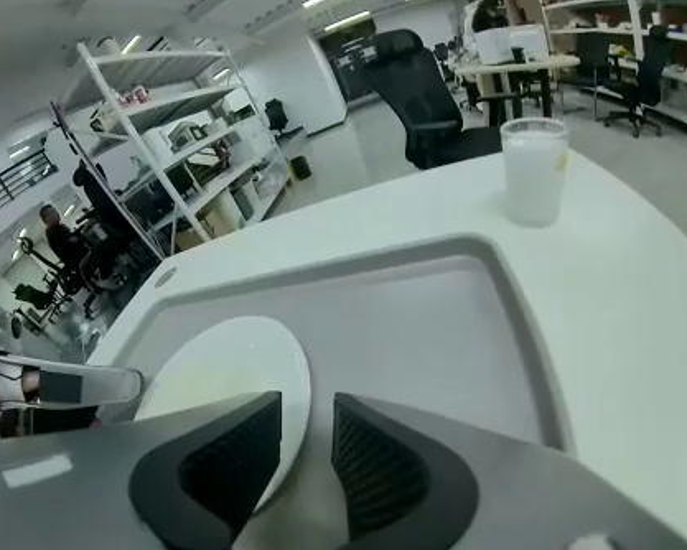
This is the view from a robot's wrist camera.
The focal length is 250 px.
Which lies at a shorter distance from the camera: the plate at pixel (x=216, y=369) or point (x=476, y=442)? Point (x=476, y=442)
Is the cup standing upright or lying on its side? The cup is standing upright.
I'm wondering how far the plate at pixel (x=216, y=369) is from point (x=427, y=165). (Unit: centimetres) A rough figure will do. 110 cm
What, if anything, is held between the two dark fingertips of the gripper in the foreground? Nothing is held between the two fingertips.
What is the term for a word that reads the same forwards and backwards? Such a word is called a palindrome.
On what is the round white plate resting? The plate is resting on a grey tray.
